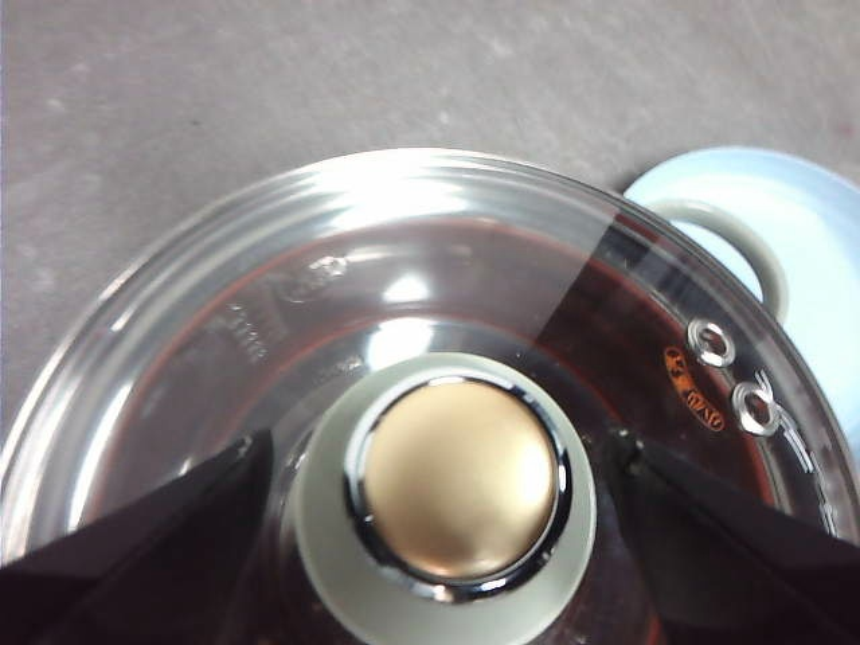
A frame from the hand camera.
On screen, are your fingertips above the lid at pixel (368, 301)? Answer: no
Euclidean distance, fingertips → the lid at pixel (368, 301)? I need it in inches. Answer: 4.6
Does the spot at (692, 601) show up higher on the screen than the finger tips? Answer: no
